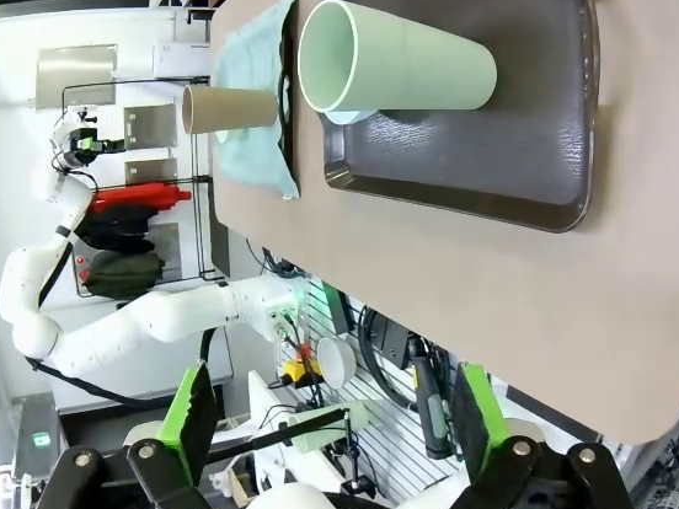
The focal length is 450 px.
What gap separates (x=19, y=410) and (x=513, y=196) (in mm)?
4941

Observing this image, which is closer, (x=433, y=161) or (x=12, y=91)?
(x=433, y=161)

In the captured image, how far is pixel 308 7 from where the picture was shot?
626 millimetres

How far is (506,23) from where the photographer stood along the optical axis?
344 mm

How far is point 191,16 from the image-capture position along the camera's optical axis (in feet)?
10.727

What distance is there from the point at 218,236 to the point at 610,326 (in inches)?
158.44

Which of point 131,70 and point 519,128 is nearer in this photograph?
point 519,128

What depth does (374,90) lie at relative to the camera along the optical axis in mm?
302

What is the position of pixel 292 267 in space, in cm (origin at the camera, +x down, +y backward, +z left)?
(3.2, -111.2, 11.8)

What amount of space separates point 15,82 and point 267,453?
11.463 ft

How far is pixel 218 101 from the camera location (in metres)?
0.697

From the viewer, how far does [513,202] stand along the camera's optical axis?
0.371 m

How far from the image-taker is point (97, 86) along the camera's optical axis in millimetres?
3153

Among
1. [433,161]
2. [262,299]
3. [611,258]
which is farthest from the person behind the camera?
[262,299]

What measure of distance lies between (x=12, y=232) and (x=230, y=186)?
10.751 feet

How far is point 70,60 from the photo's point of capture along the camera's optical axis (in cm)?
297.2

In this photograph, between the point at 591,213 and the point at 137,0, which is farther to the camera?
the point at 137,0

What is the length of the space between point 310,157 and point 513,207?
15.57 inches

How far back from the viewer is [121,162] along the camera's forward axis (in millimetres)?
3464

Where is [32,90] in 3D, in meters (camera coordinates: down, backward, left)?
(-1.367, -2.883, 2.507)

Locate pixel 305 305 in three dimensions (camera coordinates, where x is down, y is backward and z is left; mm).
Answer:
(128, -1111, 84)

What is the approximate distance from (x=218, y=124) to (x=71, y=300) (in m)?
3.693

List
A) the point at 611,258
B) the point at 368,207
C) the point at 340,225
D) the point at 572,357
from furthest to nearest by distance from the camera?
1. the point at 340,225
2. the point at 368,207
3. the point at 572,357
4. the point at 611,258
